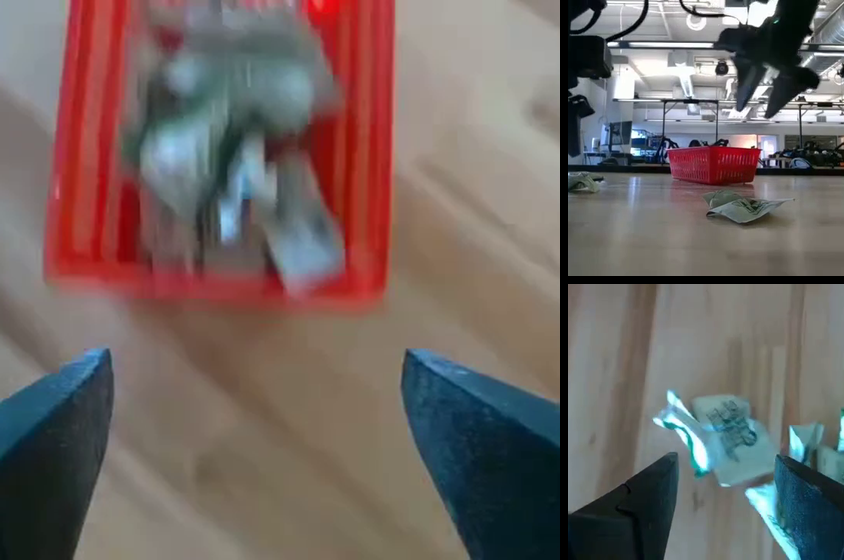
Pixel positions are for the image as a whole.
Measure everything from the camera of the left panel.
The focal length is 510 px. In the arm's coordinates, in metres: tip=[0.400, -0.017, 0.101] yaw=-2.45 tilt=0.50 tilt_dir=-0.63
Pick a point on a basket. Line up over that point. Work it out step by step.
Basket: at (221, 156)
Where the gripper would land: (277, 357)
Offset right in the image ≈ -0.019 m
Offset up in the image ≈ 0.078 m
Image right, in the arm's axes = (cos(yaw), sin(yaw)) = (cos(-2.45), sin(-2.45)) = (-0.770, -0.638)
Image up, in the arm's axes = (-sin(yaw), cos(yaw)) = (0.638, -0.770)
Move = offset right * image right + offset up * image up = -0.019 * (-0.770, -0.638) + 0.078 * (0.638, -0.770) = (0.064, -0.048) m
Goal = tip + move = (0.400, -0.017) + (0.064, -0.048) = (0.464, -0.065) m
Distance to move = sqrt(0.064^2 + (-0.048)^2) = 0.080 m
Lined up to begin with (within 0.02 m)? 0.080 >= 0.02, so no
